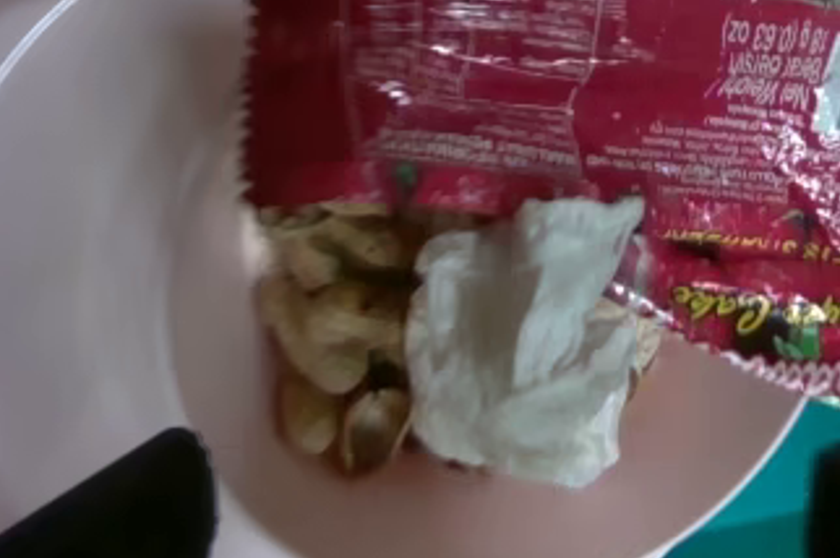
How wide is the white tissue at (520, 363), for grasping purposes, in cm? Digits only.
3.7

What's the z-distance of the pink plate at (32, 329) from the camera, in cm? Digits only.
15.9

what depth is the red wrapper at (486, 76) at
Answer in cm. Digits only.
11.6

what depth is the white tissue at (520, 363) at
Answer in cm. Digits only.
12.4

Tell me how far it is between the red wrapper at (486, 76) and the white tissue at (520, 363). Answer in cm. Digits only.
4.2

